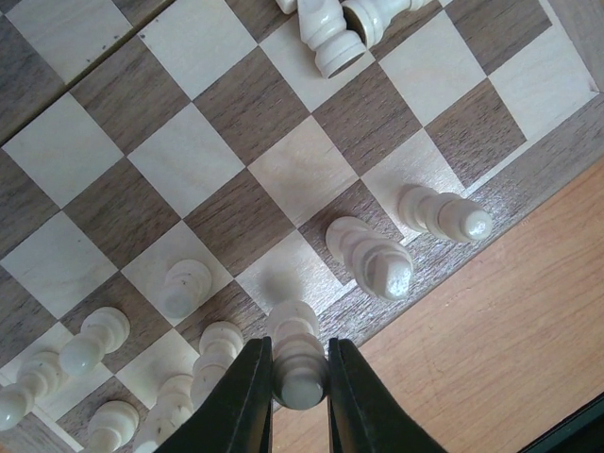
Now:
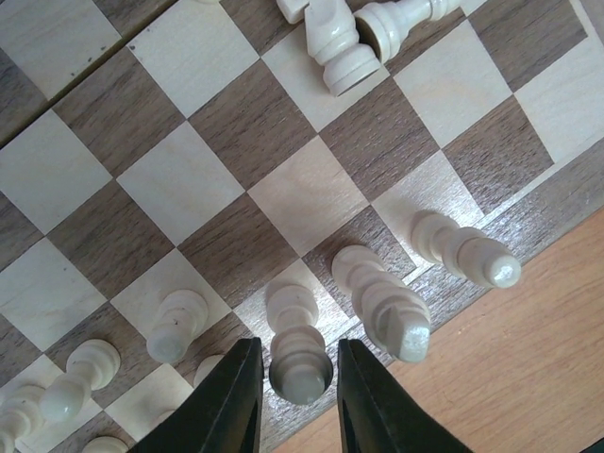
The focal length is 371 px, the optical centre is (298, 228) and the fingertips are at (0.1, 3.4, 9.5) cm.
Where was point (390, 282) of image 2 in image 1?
[377, 239]
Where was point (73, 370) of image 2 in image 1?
[88, 331]
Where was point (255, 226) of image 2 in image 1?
[254, 200]
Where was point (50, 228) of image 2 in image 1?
[66, 202]
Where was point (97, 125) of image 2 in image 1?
[110, 107]
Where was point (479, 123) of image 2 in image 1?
[457, 104]
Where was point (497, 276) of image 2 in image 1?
[473, 231]
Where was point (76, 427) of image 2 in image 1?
[88, 392]
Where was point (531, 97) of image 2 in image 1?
[504, 80]
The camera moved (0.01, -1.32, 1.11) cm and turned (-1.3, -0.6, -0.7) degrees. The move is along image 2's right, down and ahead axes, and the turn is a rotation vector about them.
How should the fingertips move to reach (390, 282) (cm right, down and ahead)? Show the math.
In image 1: (377, 239)
Lens distortion: small
Without the rotation = (377, 239) rotated by (1.3, 0.6, 0.7) degrees = (381, 232)
Shift in y = 232 - 282 = -50 px
Pixels from centre = 232 - 228 = 4 px
Depth = (focal length * move down - pixels from centre * move ahead) / shift = (371 * (-1.32) - 4 * 1.11) / (-50) = (-489.72 - 4.44) / (-50) = -494.16 / (-50) = 9.9 cm
Right of the camera = (x - centre x) * depth / focal length = (390 - 298) * 9.9 / 371 = 2.5 cm
Down from the camera = (y - centre y) * depth / focal length = (282 - 228) * 9.9 / 371 = 1.4 cm
Offset = (right, down, depth) - fingertips = (2.5, 1.4, 9.9) - (0.1, 3.4, 9.5) = (2.4, -2.0, 0.4) cm
Would the fingertips close on that exact spot? maybe
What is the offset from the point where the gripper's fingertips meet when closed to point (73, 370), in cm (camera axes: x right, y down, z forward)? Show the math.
In image 1: (88, 331)
Lens distortion: small
Without the rotation = (88, 331) rotated by (1.3, 0.6, 0.7) degrees = (93, 319)
Shift in y = 319 - 370 = -51 px
Pixels from centre = 319 - 228 = 91 px
Depth = (focal length * move down - pixels from centre * move ahead) / shift = (371 * (-1.32) - 91 * 1.11) / (-51) = (-489.72 - 101.01) / (-51) = -590.73 / (-51) = 11.6 cm
Right of the camera: about -7.2 cm
Down from the camera: about 4.5 cm
Offset = (right, down, depth) - fingertips = (-7.2, 4.5, 11.6) - (0.1, 3.4, 9.5) = (-7.3, 1.1, 2.1) cm
Would the fingertips close on that exact spot? no
